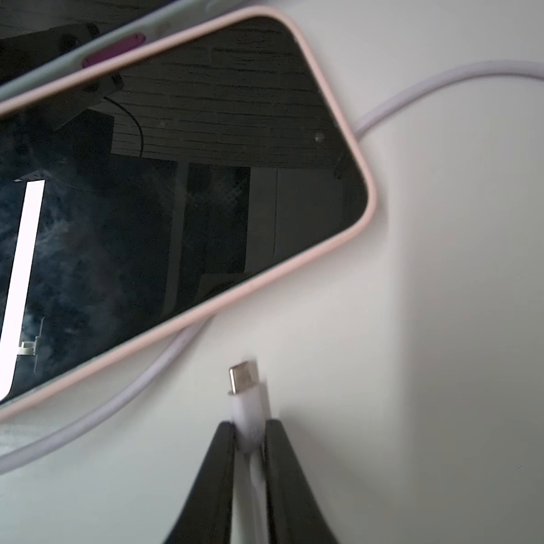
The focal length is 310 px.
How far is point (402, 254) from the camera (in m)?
0.113
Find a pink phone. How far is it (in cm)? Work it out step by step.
Position in the image: (50, 233)
Edges: (14, 97), (132, 352)
Size in pixels = √((132 - 14)² + (352 - 97)²) = 281 px
Real size ≈ 8.2 cm
Distance = focal length · real size / size in pixels = 310 · 8.2 / 281 = 9.0 cm
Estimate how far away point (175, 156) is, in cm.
9.9
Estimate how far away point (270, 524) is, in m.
0.077
